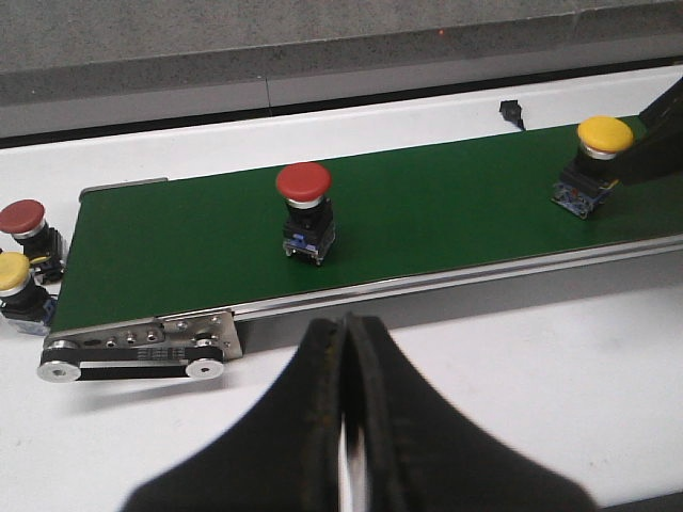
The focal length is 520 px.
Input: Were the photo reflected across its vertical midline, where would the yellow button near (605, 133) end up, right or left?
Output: Left.
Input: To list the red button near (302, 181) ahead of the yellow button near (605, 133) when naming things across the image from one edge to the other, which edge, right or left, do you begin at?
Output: Left.
